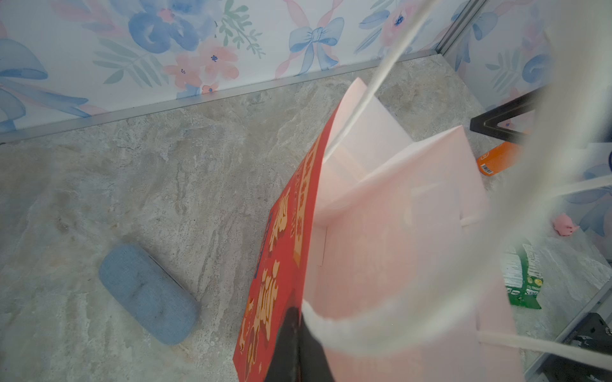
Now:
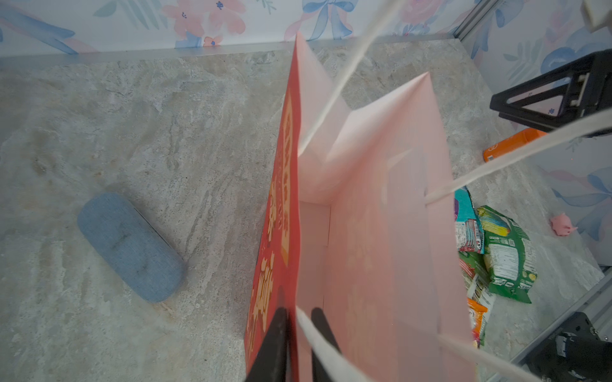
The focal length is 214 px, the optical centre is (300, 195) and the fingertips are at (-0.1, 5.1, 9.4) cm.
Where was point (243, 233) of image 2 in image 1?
[250, 268]
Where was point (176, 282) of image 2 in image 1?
[191, 323]
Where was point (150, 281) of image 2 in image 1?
[168, 325]
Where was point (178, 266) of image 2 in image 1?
[192, 307]
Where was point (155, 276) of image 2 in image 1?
[171, 320]
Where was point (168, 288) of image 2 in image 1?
[184, 329]
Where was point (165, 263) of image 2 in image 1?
[180, 306]
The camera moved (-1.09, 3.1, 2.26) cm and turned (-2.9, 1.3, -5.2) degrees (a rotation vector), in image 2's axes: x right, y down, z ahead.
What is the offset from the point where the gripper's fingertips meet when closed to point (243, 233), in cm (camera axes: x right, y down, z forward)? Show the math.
Match in image 1: (250, 268)
Lens distortion: small, but non-square pixels can throw off triangulation
Depth by eye: about 34.4 cm
Right of the camera: about -9.3 cm
Down from the camera: about 5.7 cm
From the fingertips = (right, down, depth) - fingertips = (-9.3, 5.7, 34.4) - (-0.1, 5.1, 9.4) = (-9.2, 0.6, 25.0) cm
Would closing now pinch that exact spot? no
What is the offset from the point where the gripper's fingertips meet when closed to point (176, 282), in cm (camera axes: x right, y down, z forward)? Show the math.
Match in image 1: (191, 323)
Lens distortion: small, but non-square pixels can throw off triangulation
Depth by eye: about 28.0 cm
Right of the camera: about -16.2 cm
Down from the camera: about 10.6 cm
From the fingertips = (right, down, depth) - fingertips = (-16.2, 10.6, 28.0) - (-0.1, 5.1, 9.4) = (-16.1, 5.5, 18.6) cm
Would closing now pinch that exact spot? no
